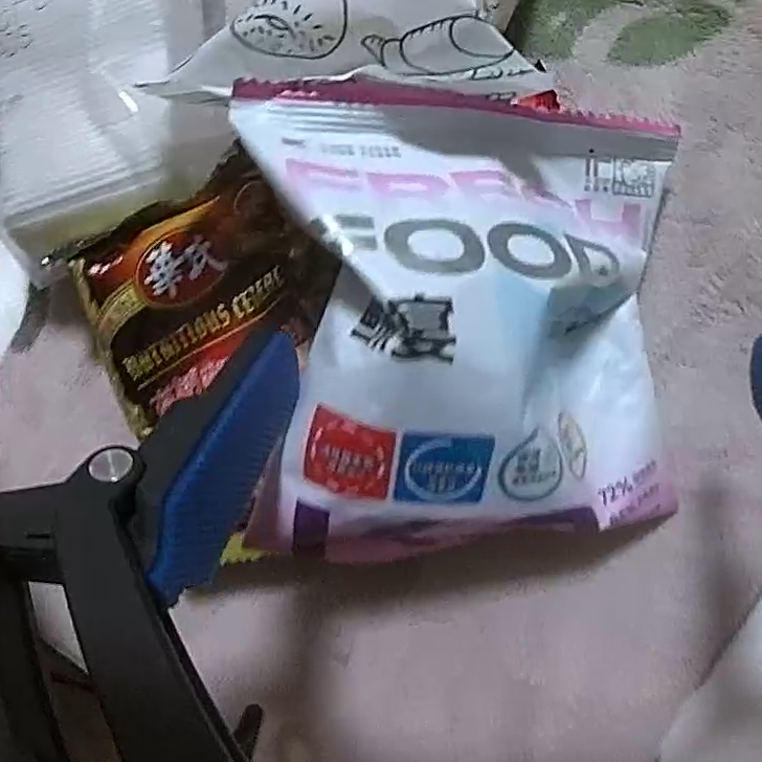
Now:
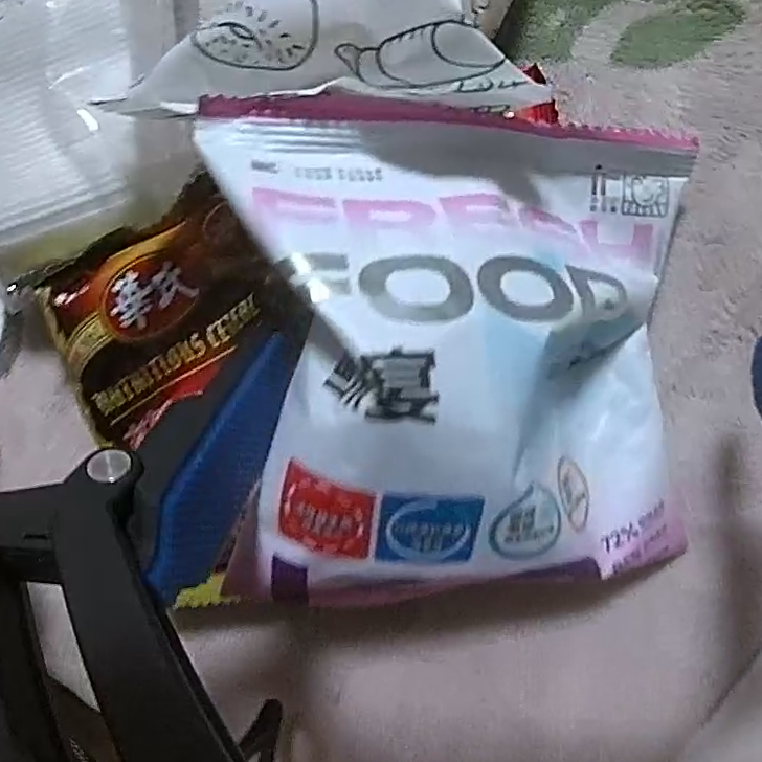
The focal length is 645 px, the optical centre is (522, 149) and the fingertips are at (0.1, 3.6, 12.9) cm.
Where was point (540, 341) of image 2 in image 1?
[543, 296]
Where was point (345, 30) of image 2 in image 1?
[372, 23]
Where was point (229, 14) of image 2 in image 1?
[266, 7]
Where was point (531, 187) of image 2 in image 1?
[532, 168]
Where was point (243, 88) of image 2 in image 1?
[276, 73]
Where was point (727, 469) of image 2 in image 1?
[715, 435]
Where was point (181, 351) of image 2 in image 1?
[208, 320]
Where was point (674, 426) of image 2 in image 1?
[666, 392]
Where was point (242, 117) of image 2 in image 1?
[274, 99]
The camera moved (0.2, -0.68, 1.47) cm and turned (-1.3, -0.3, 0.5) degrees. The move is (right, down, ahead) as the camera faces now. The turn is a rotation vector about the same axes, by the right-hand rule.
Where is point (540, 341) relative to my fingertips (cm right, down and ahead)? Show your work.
Same point in image 1: (543, 296)
Lens distortion: small
Without the rotation = (543, 296) rotated by (1.3, 0.3, -0.5) degrees = (547, 281)
Shift in y = 281 - 341 = -60 px
Pixels from centre = 281 - 149 = 132 px
Depth = (focal length * move down - pixels from centre * move ahead) / shift = (645 * (-0.68) - 132 * 1.47) / (-60) = (-438.6 - 194.04) / (-60) = -632.64 / (-60) = 10.5 cm
Right of the camera = (x - centre x) * depth / focal length = (540 - 522) * 10.5 / 645 = 0.3 cm
Down from the camera = (y - centre y) * depth / focal length = (341 - 149) * 10.5 / 645 = 3.1 cm
Offset = (right, down, depth) - fingertips = (0.3, 3.1, 10.5) - (0.1, 3.6, 12.9) = (0.2, -0.5, -2.4) cm
If I closed now, would that point be between the fingertips? yes
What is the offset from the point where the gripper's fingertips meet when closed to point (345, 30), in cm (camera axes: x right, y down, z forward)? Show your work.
Same point in image 1: (372, 23)
Lens distortion: small
Without the rotation = (372, 23) rotated by (1.3, 0.3, -0.5) degrees = (374, 9)
Shift in x = 374 - 345 = 29 px
Pixels from centre = 374 - 522 = -148 px
Depth = (focal length * move right - pixels from centre * move ahead) / shift = (645 * 0.2 - (-148) * 1.47) / 29 = (129 - (-217.56)) / 29 = 346.56 / 29 = 12.0 cm
Right of the camera = (x - centre x) * depth / focal length = (345 - 522) * 12.0 / 645 = -3.3 cm
Down from the camera = (y - centre y) * depth / focal length = (30 - 149) * 12.0 / 645 = -2.2 cm
Offset = (right, down, depth) - fingertips = (-3.3, -2.2, 12.0) - (0.1, 3.6, 12.9) = (-3.4, -5.8, -0.9) cm
If I closed now, would that point be between the fingertips? no
